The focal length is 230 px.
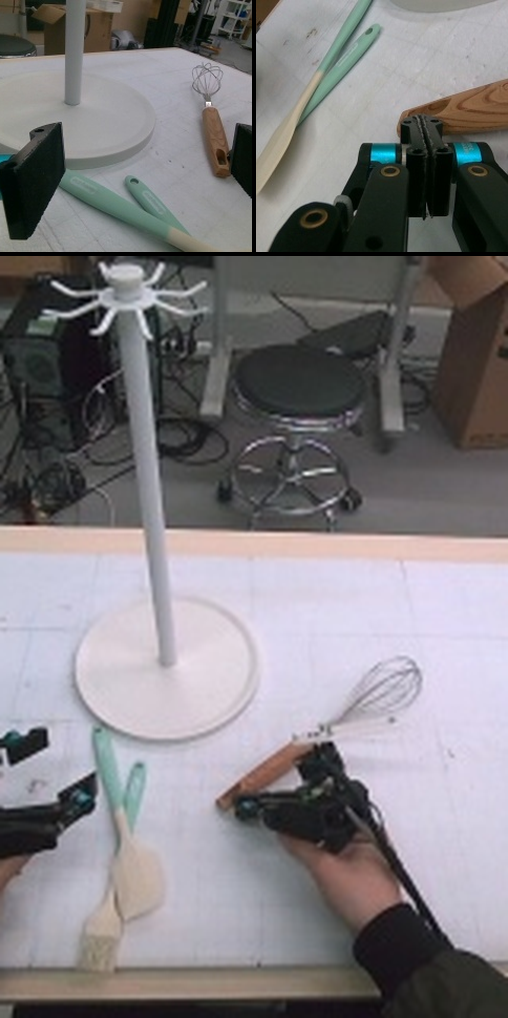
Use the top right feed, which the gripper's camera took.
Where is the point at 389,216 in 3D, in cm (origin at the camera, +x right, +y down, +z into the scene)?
(0.2, 2.0, 5.1)

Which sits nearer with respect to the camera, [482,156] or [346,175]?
[482,156]

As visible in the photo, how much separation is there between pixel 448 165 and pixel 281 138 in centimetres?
13.2

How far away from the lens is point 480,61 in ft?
0.381

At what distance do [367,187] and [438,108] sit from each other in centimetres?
5.1

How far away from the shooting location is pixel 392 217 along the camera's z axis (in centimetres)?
5.0

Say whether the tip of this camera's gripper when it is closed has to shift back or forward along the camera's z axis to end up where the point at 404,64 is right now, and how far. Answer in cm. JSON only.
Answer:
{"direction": "forward", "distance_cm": 3.7}

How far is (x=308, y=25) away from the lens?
26.6 centimetres

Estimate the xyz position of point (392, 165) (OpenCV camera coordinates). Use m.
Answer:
(0.003, 0.012, 0.070)

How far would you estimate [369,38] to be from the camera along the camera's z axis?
0.567ft

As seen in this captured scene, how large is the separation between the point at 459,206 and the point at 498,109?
0.037 m

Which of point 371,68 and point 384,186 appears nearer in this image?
point 384,186

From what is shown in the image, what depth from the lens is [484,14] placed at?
0.419 feet

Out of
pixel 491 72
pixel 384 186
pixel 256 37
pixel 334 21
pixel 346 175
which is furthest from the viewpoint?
pixel 256 37

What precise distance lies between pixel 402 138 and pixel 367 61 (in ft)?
0.314

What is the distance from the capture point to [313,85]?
0.180m

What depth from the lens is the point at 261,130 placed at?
22.2 cm

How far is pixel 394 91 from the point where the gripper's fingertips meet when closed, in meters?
0.042

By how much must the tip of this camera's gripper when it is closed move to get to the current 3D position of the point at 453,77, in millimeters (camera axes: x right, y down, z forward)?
(23, -33, 10)

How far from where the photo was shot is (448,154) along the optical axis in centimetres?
6.9

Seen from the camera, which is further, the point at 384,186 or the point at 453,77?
the point at 453,77

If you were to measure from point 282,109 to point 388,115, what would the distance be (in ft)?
0.407

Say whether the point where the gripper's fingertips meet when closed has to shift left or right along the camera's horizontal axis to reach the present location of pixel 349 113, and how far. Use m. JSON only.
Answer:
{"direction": "left", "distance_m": 0.038}

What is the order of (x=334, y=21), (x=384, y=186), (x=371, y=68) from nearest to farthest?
(x=384, y=186), (x=371, y=68), (x=334, y=21)

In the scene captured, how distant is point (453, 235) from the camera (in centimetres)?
8.9

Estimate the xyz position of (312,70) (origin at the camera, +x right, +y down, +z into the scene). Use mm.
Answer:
(-64, -51, 216)

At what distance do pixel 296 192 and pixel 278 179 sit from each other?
27 mm
